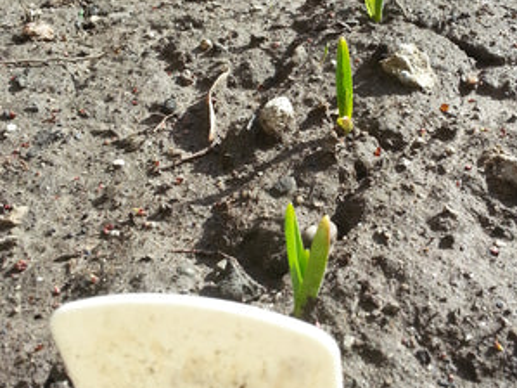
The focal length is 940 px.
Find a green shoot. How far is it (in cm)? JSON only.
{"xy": [306, 260], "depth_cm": 47.5}
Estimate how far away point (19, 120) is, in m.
0.65
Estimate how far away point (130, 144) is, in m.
0.64
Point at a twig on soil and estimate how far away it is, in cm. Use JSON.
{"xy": [210, 127], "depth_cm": 64.7}
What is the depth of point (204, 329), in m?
0.36
